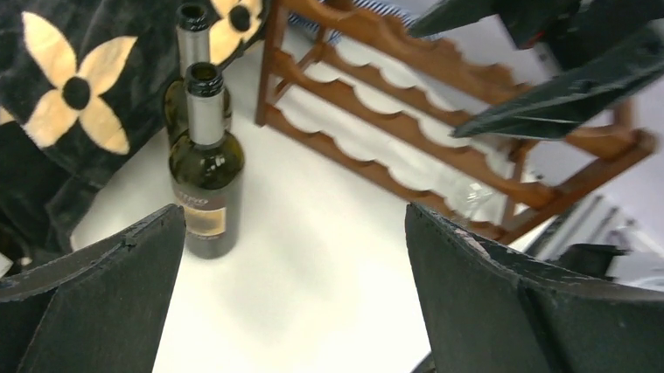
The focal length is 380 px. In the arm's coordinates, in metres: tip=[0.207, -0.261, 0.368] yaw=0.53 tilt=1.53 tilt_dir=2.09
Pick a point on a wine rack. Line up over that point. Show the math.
Wine rack: at (618, 143)
Where the gripper would land: (246, 366)
Gap right in the picture ≈ 0.344 m
Gap up in the picture ≈ 0.162 m
Picture right, in the arm's axes = (cos(yaw), sin(yaw)) = (cos(0.53), sin(0.53)) = (0.863, 0.506)
Picture up, in the arm's axes = (-sin(yaw), cos(yaw)) = (-0.506, 0.863)
Move = gap right × picture right + gap up × picture up = 0.344 × (0.863, 0.506) + 0.162 × (-0.506, 0.863) = (0.215, 0.314) m
New position = tip + move = (0.207, -0.261) + (0.215, 0.314) = (0.422, 0.053) m
Length of the move = √(0.215² + 0.314²) = 0.381 m
Lined up before moving (within 0.02 m)? 0.381 ≥ 0.02, so no
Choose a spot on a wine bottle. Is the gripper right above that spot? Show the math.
Wine bottle: at (193, 41)
Where the gripper would land: (246, 366)
Gap right in the picture ≈ -0.075 m
Gap up in the picture ≈ 0.206 m
Picture right, in the arm's axes = (cos(yaw), sin(yaw)) = (cos(0.53), sin(0.53)) = (0.863, 0.506)
Picture up, in the arm's axes = (-sin(yaw), cos(yaw)) = (-0.506, 0.863)
Move = gap right × picture right + gap up × picture up = -0.075 × (0.863, 0.506) + 0.206 × (-0.506, 0.863) = (-0.169, 0.140) m
New position = tip + move = (0.207, -0.261) + (-0.169, 0.140) = (0.038, -0.121) m
Length of the move = √((-0.169)² + 0.140²) = 0.219 m
Lined up (within 0.02 m)? 0.219 ≥ 0.02, so no
